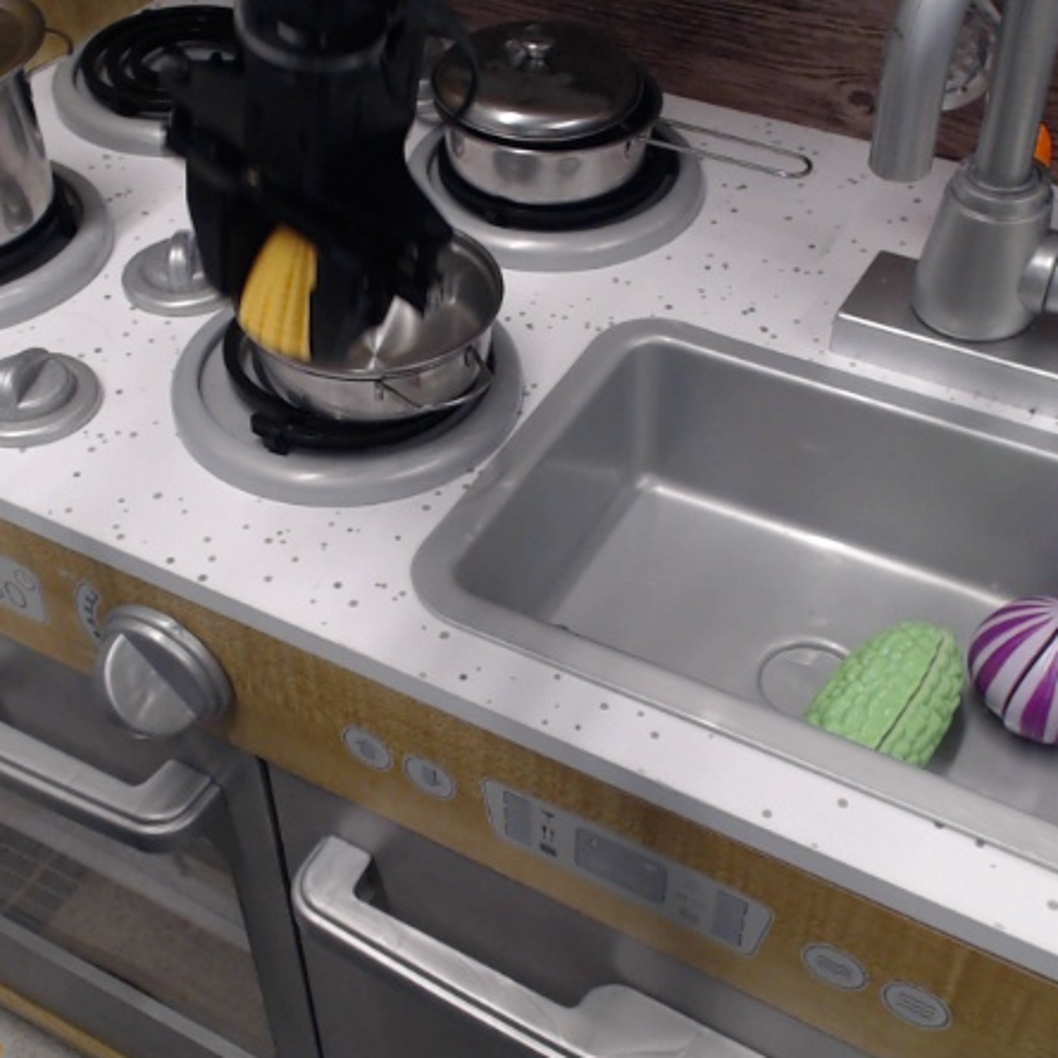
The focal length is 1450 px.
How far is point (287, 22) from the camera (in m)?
0.370
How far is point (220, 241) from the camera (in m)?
0.448
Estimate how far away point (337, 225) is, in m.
0.426
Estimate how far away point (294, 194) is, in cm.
43.0
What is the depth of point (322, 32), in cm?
36.6
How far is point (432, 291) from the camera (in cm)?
42.4
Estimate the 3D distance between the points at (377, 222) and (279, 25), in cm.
5.8
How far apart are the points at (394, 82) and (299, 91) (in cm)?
3.5
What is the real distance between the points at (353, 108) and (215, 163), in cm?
5.4
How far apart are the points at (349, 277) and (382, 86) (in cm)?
5.3
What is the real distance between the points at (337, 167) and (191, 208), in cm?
5.9
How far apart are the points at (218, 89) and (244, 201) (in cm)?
3.5
